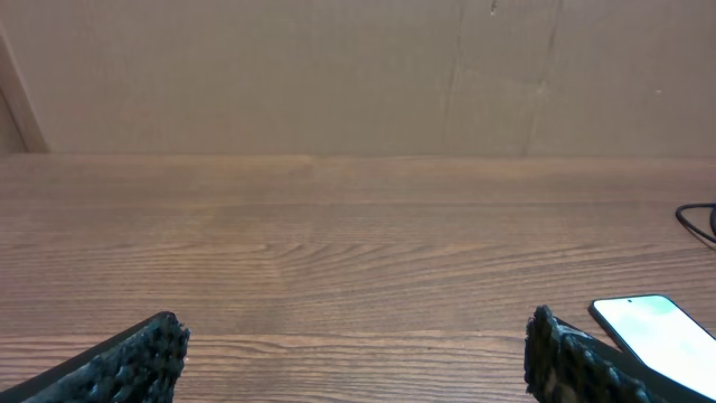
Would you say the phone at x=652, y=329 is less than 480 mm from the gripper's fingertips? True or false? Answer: True
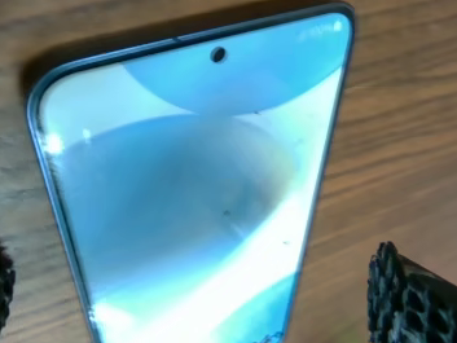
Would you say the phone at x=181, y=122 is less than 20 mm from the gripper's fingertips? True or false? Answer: False
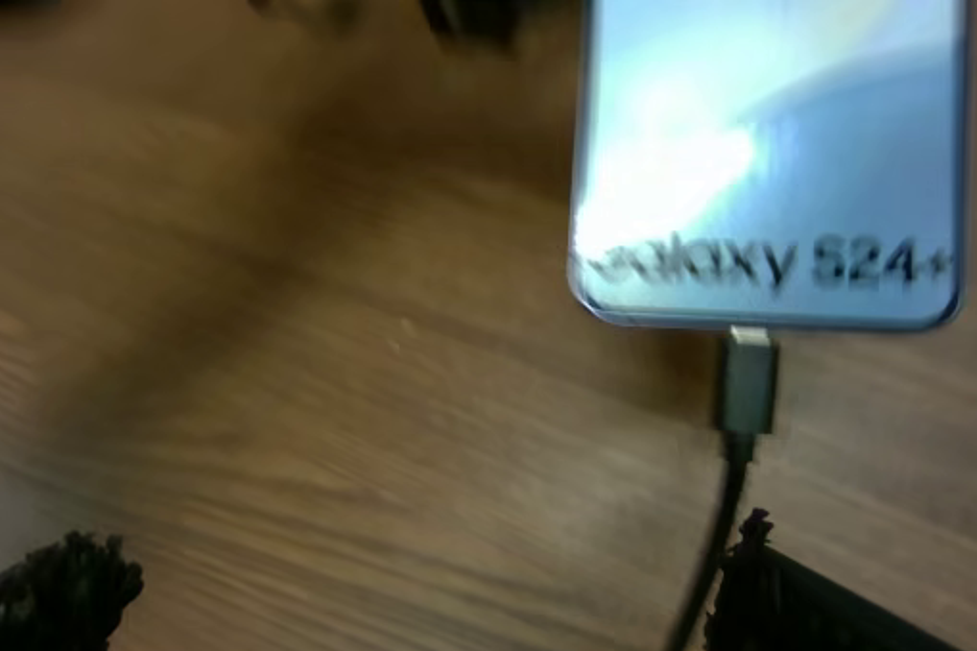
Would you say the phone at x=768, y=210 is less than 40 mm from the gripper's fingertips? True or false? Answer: False
